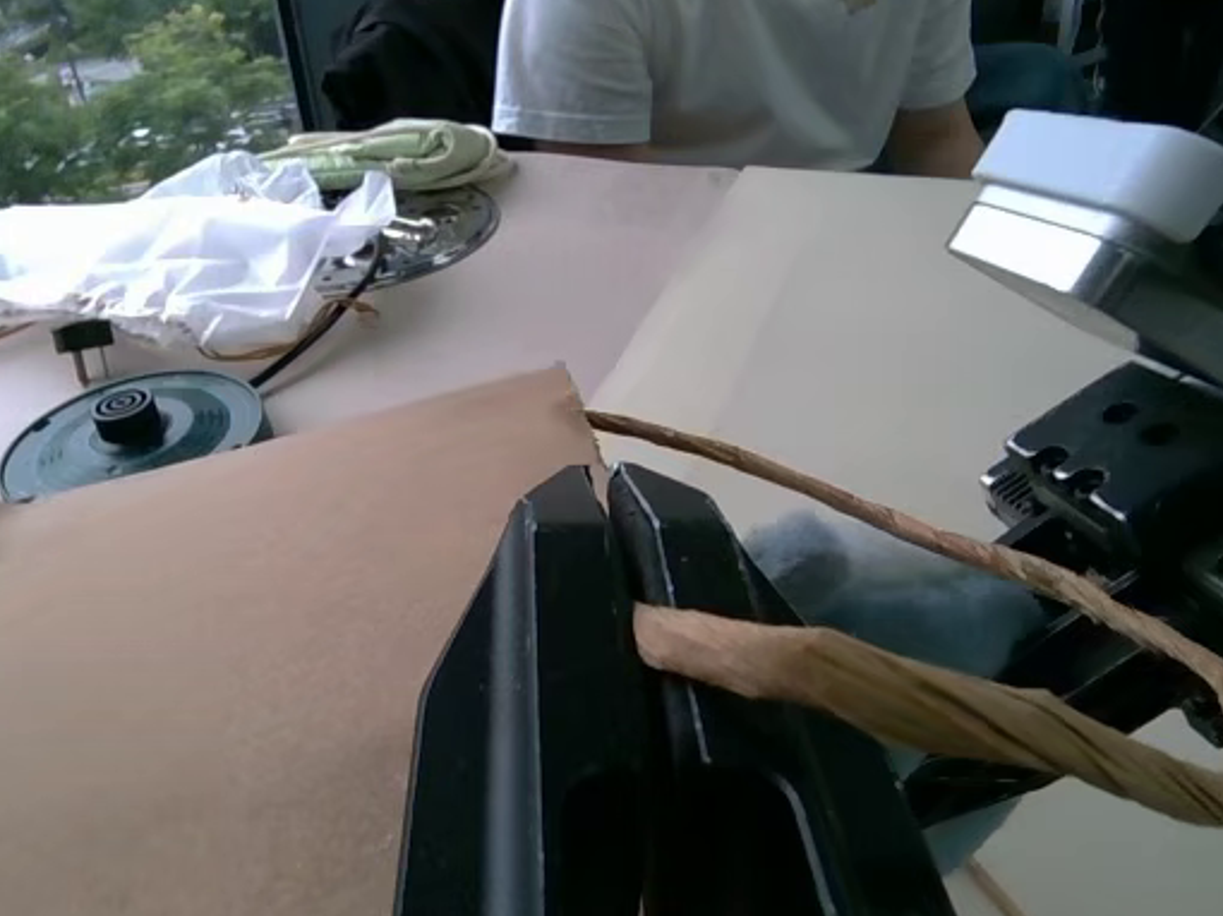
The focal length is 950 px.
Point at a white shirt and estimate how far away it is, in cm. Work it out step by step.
Pixel: (711, 15)
Opposite edges: (504, 20), (967, 20)
Size in pixels = 967 - 504 = 463 px
Physical size ~ 40.4 cm
Distance from the camera = focal length * physical size / size in pixels = 950 * 40.4 / 463 = 82.9 cm
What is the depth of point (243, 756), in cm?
12.1
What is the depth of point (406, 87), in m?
0.852
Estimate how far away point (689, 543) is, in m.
0.074
